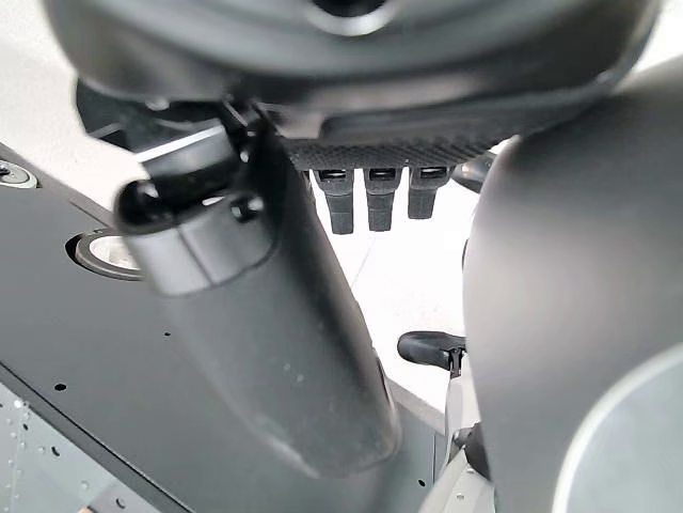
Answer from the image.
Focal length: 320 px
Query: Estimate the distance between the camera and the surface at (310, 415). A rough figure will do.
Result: 3 in
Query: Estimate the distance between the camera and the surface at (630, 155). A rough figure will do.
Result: 2 in
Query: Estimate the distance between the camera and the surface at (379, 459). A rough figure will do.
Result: 4 in
